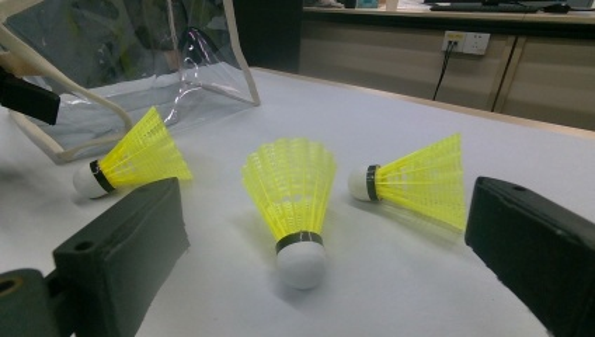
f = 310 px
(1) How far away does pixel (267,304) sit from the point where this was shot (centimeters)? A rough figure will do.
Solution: Roughly 16 cm from the viewpoint.
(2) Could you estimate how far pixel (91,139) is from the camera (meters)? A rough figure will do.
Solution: Close to 0.30 m.
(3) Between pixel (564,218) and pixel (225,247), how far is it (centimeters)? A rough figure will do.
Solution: Somewhere around 17 cm.
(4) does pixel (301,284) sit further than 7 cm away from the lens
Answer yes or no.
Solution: yes
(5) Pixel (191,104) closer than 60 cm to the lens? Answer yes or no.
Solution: yes
